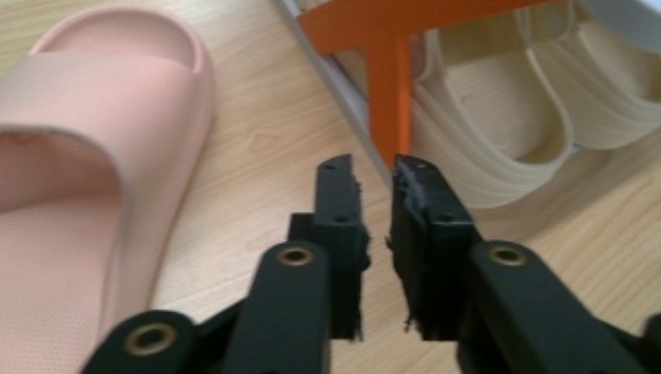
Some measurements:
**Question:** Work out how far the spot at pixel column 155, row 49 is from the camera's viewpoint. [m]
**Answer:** 0.252 m

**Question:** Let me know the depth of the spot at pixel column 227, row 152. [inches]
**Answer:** 10.2 in

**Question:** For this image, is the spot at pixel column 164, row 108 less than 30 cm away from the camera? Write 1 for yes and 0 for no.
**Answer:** 1

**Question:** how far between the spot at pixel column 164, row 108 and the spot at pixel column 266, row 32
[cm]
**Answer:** 13.4 cm

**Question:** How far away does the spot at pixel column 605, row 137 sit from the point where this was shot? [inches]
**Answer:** 11.6 in

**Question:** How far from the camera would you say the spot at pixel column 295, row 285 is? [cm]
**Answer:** 6.7 cm

